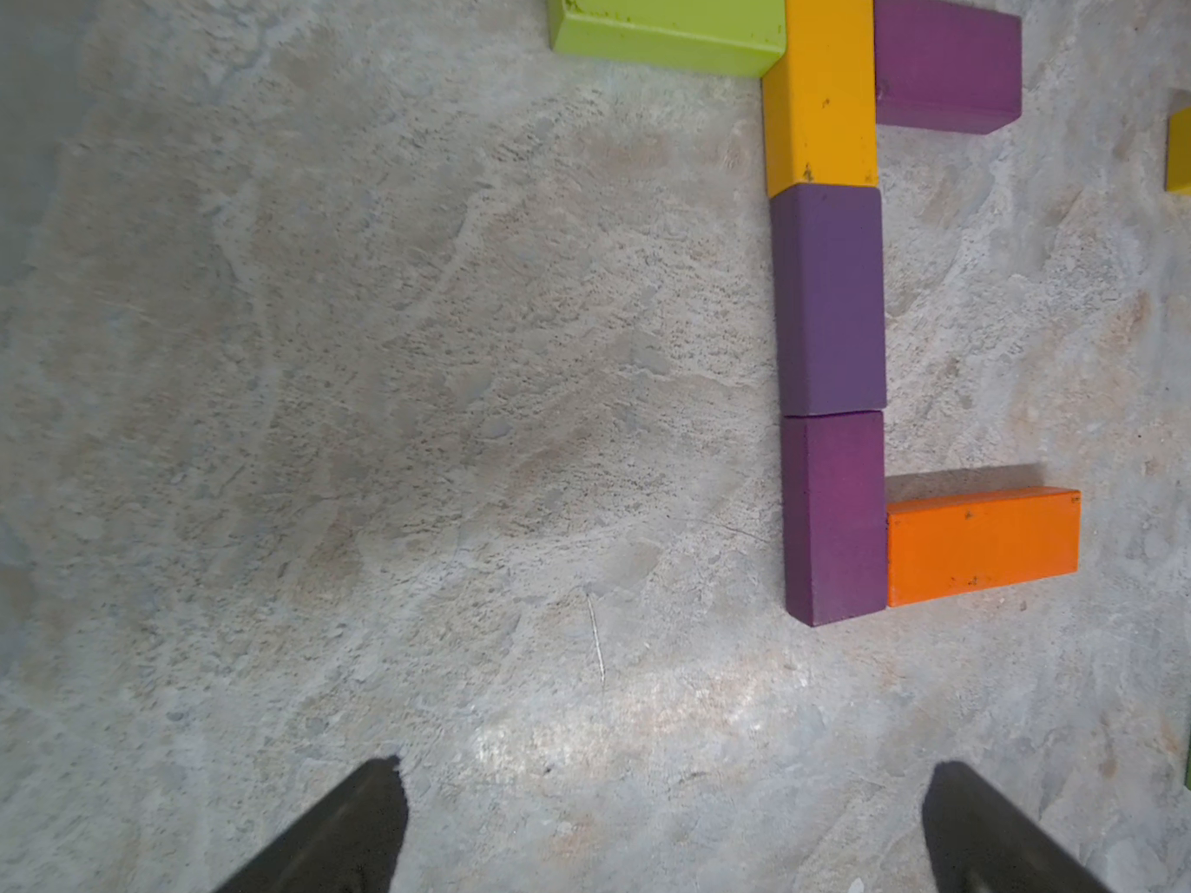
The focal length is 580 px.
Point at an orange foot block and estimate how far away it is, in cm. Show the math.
Pixel: (973, 542)
Edge pixels: (979, 494), (989, 587)
Apparent span = sqrt((989 - 979)^2 + (587 - 494)^2) = 94 px
Real span ≈ 3.0 cm
Distance = focal length * real span / apparent span = 580 * 3.0 / 94 = 18.5 cm
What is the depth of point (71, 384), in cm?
11.6
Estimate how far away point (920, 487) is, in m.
0.198
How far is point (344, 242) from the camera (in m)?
0.131
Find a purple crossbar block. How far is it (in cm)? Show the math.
Pixel: (828, 220)
Edge pixels: (775, 301), (883, 296)
Apparent span = sqrt((883 - 775)^2 + (301 - 296)^2) = 108 px
Real span ≈ 3.1 cm
Distance = focal length * real span / apparent span = 580 * 3.1 / 108 = 16.6 cm
